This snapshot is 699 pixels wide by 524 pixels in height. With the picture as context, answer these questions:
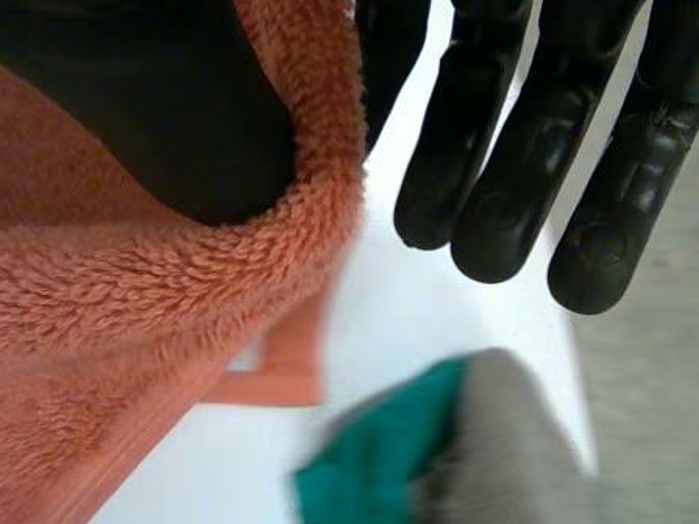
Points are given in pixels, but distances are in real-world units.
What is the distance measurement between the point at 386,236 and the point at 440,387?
113mm

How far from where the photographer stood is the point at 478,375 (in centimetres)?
36.6

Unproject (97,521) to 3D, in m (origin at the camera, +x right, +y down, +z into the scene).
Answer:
(-0.103, 0.107, 0.254)

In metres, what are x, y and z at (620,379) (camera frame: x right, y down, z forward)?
(0.287, 0.125, 0.624)

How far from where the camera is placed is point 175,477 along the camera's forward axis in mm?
283

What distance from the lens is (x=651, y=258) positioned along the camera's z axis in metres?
0.586

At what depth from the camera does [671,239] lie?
22.49 inches

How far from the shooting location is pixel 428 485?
0.313 meters

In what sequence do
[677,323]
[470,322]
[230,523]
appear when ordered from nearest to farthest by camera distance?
[230,523] < [470,322] < [677,323]

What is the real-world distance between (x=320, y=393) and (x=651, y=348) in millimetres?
405

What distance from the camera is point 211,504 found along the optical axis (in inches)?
11.52

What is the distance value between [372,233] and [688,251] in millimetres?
342

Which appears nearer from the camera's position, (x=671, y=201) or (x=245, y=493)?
(x=245, y=493)

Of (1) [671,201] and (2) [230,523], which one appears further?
(1) [671,201]

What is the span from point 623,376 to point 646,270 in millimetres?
117

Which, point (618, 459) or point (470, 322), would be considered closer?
point (470, 322)

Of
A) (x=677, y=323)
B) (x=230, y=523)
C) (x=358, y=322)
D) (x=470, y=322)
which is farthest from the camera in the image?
(x=677, y=323)

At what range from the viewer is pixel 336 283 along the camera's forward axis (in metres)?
0.382

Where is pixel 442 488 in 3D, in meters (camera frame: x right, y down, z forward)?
(0.048, 0.117, 0.307)

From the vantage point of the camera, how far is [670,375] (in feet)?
1.934

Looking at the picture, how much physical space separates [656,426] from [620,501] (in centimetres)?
10.4

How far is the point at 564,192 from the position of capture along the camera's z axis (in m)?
0.634
